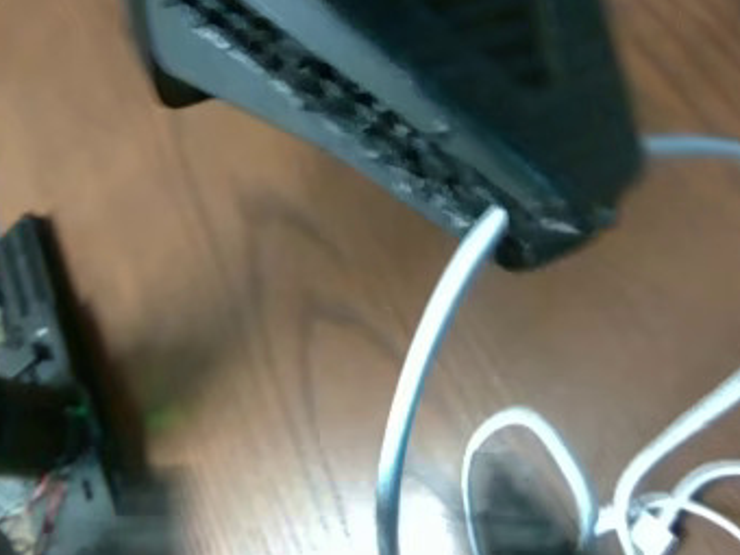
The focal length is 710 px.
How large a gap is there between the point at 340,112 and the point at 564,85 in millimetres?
31

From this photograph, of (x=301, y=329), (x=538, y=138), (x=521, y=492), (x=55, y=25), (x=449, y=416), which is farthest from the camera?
(x=55, y=25)

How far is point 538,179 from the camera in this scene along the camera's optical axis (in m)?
0.083

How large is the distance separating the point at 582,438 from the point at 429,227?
0.144 meters

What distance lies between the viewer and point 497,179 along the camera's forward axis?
86 millimetres

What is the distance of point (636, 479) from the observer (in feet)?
1.080

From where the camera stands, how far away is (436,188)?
0.327 ft

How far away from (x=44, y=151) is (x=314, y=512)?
1.394ft

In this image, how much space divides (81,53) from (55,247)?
200 millimetres

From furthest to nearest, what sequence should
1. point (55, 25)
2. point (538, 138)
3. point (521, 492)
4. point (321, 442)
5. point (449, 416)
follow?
point (55, 25)
point (321, 442)
point (449, 416)
point (521, 492)
point (538, 138)

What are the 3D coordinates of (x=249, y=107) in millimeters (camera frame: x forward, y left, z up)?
(112, 20, 27)

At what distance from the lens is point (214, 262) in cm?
48.4

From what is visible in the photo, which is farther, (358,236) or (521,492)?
(358,236)

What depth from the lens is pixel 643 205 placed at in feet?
1.205

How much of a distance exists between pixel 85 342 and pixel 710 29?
0.449 m

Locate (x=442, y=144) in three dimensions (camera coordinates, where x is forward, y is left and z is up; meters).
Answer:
(0.087, -0.009, 0.016)

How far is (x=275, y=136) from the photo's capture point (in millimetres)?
495

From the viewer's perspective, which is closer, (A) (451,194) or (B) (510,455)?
(A) (451,194)

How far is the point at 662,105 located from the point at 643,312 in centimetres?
11.2

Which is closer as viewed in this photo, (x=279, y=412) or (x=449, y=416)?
(x=449, y=416)

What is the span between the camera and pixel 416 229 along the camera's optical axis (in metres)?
0.420

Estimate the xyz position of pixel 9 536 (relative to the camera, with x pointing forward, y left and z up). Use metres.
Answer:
(0.430, 0.229, -0.165)

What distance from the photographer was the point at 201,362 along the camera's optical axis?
0.462 m
